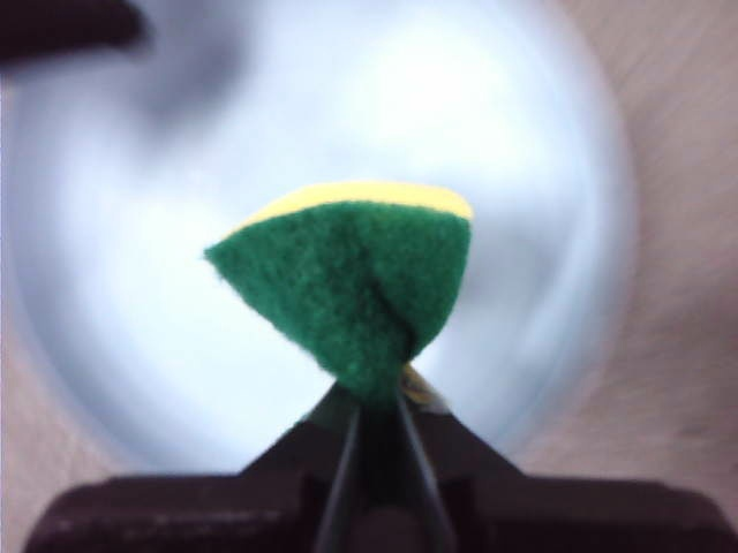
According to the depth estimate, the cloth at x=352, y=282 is 106 mm from the camera.
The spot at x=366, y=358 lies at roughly 108 mm from the camera.
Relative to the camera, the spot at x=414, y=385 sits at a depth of 116 mm.
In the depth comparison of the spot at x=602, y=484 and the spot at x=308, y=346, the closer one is the spot at x=602, y=484.
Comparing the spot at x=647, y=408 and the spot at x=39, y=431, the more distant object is the spot at x=39, y=431.
